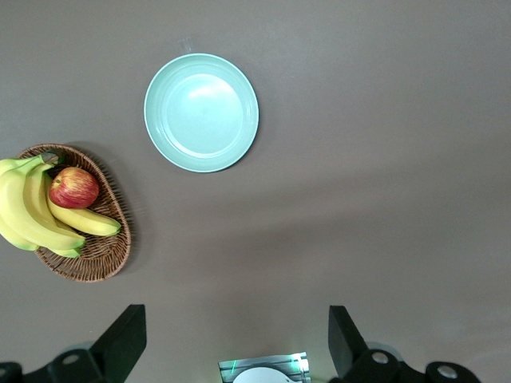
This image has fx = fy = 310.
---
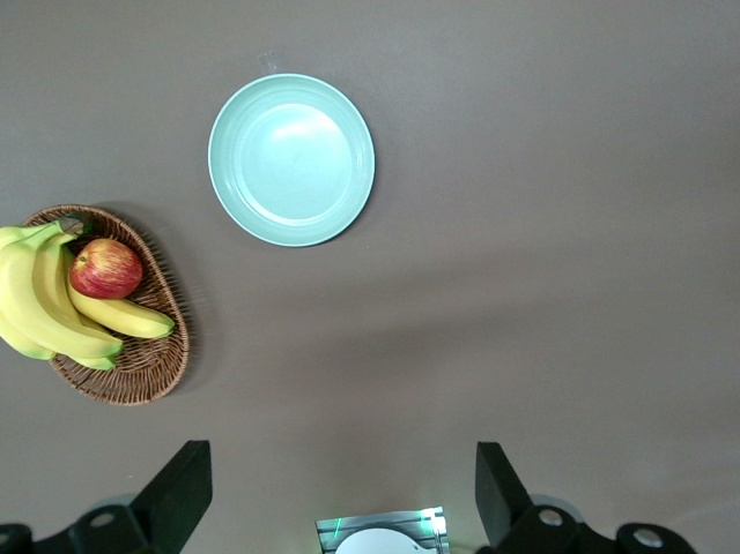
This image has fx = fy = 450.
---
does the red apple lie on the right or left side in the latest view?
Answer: left
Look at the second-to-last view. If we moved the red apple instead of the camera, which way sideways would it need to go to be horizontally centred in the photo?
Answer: right
